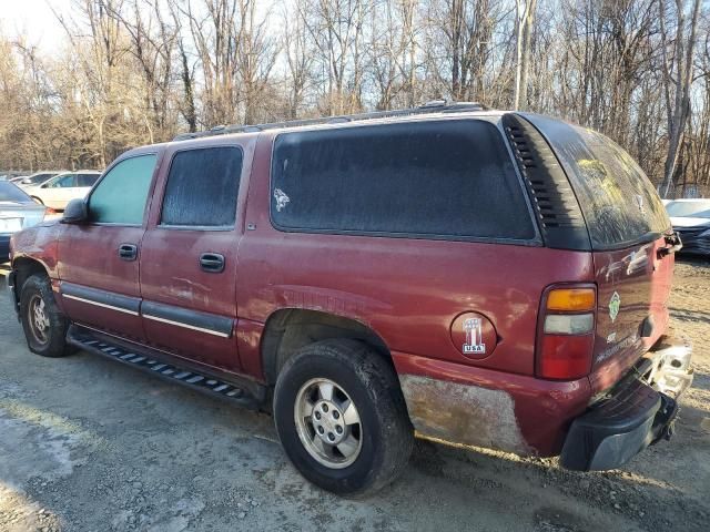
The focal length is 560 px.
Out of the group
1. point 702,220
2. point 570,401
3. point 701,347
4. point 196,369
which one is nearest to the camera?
point 570,401

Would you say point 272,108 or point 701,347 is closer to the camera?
point 701,347

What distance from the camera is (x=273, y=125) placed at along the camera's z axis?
11.7 feet

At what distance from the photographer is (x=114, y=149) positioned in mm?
29703

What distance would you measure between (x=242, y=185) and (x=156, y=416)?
5.63 ft

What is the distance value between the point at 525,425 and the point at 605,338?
0.50 m

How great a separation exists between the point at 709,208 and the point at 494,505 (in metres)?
11.7

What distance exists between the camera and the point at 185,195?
3.63 m

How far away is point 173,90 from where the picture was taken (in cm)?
2680

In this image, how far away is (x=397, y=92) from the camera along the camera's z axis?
24219mm

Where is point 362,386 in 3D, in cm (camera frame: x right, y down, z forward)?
(3, 57, 264)

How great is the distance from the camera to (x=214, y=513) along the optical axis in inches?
107

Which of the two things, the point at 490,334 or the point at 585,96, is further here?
the point at 585,96

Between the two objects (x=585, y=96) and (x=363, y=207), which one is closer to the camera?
(x=363, y=207)

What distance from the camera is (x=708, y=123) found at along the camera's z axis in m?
34.6

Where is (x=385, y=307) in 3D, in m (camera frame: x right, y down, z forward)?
(0.14, 0.19, 2.54)

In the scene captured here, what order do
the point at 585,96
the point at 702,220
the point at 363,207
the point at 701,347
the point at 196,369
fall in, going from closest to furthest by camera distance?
1. the point at 363,207
2. the point at 196,369
3. the point at 701,347
4. the point at 702,220
5. the point at 585,96

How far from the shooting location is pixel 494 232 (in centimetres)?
231

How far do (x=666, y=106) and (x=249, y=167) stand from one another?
3203 cm

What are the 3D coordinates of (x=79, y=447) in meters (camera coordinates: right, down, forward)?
(-1.64, 1.08, 3.33)

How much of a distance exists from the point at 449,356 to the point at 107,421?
2496mm

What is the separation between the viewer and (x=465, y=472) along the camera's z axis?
10.2 ft

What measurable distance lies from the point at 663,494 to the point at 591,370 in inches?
44.9
